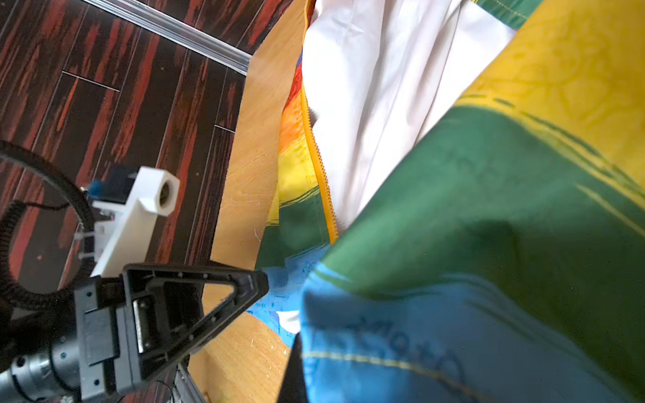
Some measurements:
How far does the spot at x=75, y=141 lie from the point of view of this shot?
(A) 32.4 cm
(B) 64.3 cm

B

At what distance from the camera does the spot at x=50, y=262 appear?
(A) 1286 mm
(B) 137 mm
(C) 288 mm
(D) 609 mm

D

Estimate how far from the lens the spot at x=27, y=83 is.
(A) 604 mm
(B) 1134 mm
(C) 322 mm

A

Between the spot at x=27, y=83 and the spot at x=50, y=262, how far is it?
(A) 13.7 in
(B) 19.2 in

A

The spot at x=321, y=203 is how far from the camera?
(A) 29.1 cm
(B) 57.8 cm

A

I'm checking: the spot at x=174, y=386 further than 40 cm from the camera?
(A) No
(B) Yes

B

